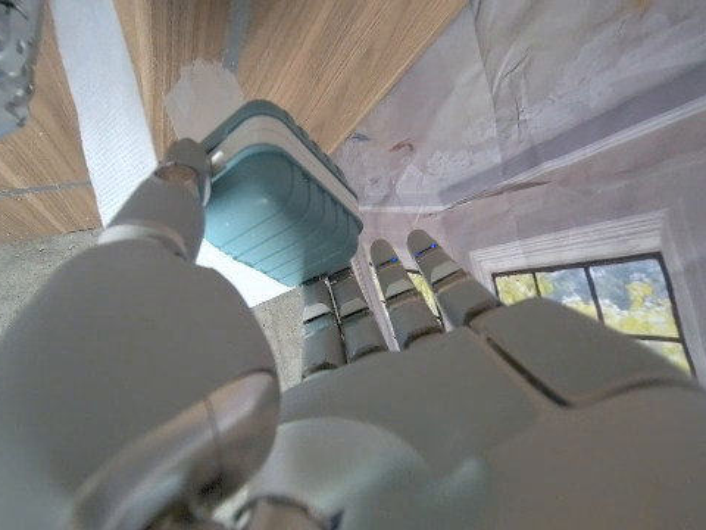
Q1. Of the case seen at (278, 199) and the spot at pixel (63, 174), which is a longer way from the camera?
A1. The spot at pixel (63, 174)

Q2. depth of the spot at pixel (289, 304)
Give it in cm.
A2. 84.0 centimeters

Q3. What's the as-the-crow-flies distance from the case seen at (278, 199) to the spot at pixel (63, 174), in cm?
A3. 50.1 centimeters

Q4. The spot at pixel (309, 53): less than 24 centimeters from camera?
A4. Nope

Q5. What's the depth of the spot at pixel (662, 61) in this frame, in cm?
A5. 27.3 centimeters

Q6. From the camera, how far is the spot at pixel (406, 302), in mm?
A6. 135 millimeters

